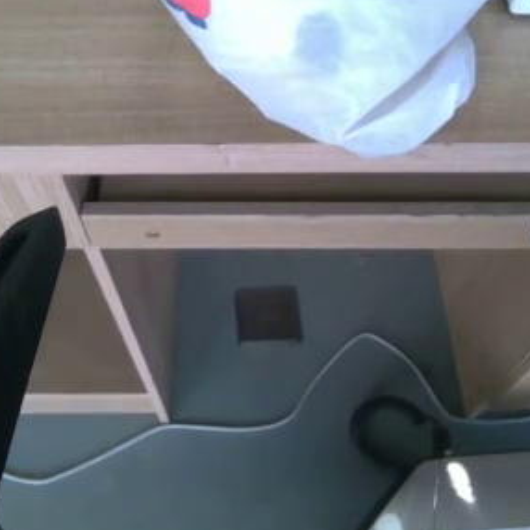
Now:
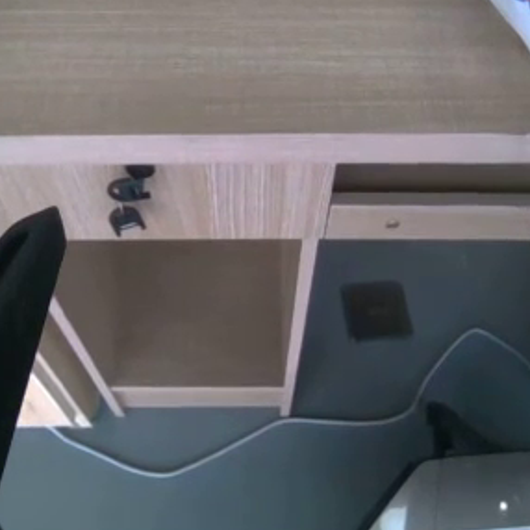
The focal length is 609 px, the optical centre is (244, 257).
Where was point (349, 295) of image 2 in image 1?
[242, 299]
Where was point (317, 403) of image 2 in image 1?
[198, 408]
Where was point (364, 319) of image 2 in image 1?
[253, 324]
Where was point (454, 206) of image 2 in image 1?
[209, 215]
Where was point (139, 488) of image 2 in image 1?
[14, 493]
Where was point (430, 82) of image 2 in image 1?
[143, 92]
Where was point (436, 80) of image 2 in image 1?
[149, 90]
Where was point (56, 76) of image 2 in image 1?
out of view
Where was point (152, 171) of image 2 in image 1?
out of view
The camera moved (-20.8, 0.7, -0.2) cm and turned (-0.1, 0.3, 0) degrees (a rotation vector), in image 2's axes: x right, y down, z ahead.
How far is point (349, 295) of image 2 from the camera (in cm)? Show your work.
In image 1: (242, 299)
Lens distortion: small
Corrected for the turn = (242, 299) rotated by (0.1, -0.3, 0) degrees = (239, 298)
Disparity in x = 239 - 349 = -110 px
Pixels from centre = 239 - 244 = -5 px
Depth = (focal length * move right - pixels from centre * move ahead) / disparity = (609 * (-20.8) - (-5) * (-0.2)) / (-110) = (-12667.2 - 1) / (-110) = -12668.2 / (-110) = 115.2 cm
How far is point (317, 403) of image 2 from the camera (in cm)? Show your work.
In image 1: (198, 408)
Lens distortion: small
Corrected for the turn = (198, 408) rotated by (0.1, -0.3, 0) degrees = (195, 407)
Disparity in x = 195 - 317 = -122 px
Pixels from centre = 195 - 244 = -49 px
Depth = (focal length * move right - pixels from centre * move ahead) / disparity = (609 * (-20.8) - (-49) * (-0.2)) / (-122) = (-12667.2 - 9.8) / (-122) = -12677 / (-122) = 103.9 cm
